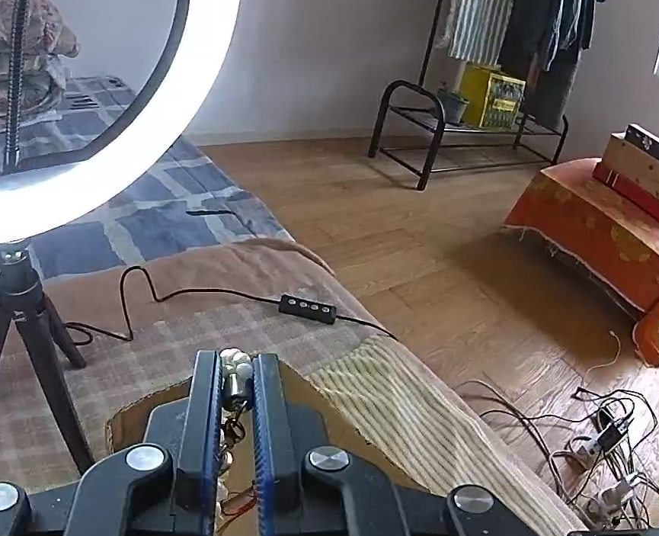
* **the spot at pixel column 289, row 194 observed depth (feet):** 5.2
* **distance camera to the spot at pixel column 601, row 66 (feet):** 8.0
* **the spot at pixel column 143, row 389 vs the spot at pixel column 166, row 473 depth delta (feet):** 1.1
* **the spot at pixel column 123, row 257 camera distance (feet):** 1.9
